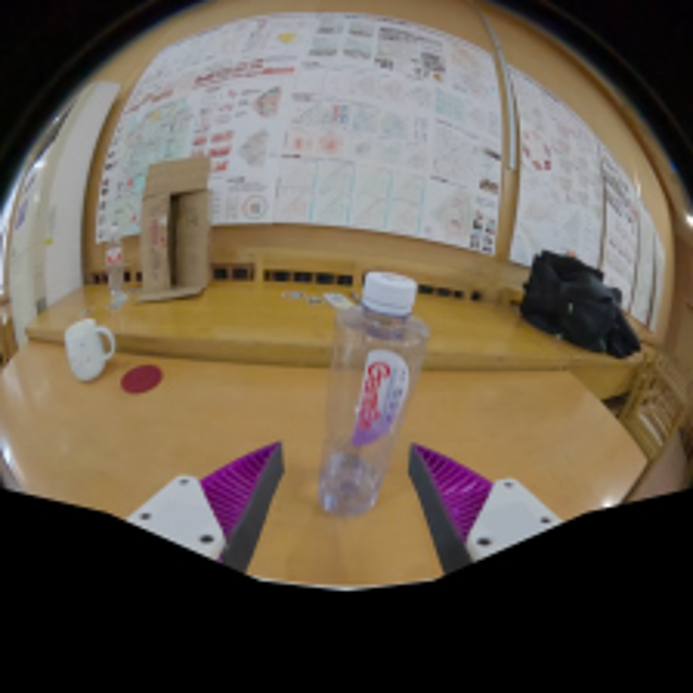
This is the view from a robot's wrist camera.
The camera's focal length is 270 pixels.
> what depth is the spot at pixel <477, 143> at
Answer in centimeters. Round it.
72 cm.
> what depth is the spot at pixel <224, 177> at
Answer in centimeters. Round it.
70 cm.
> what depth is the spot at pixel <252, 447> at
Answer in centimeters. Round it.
31 cm.
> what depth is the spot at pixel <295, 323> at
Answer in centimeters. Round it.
55 cm.
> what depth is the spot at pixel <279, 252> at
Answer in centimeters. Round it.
85 cm.
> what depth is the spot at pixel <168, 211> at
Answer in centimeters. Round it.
56 cm.
